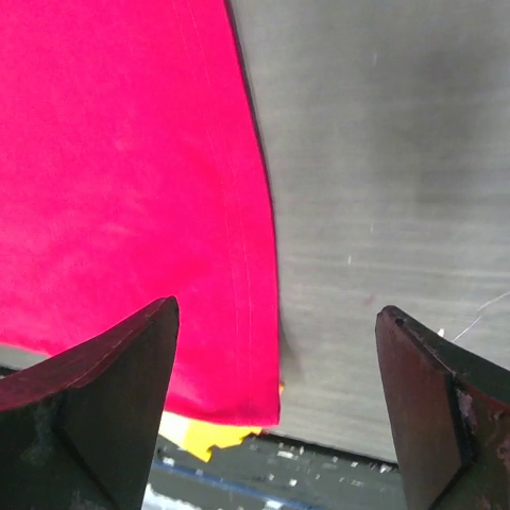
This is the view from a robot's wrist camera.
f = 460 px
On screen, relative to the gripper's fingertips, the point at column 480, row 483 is lower.
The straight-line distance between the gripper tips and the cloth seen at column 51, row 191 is 178 mm.
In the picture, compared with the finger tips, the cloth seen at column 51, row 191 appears higher.
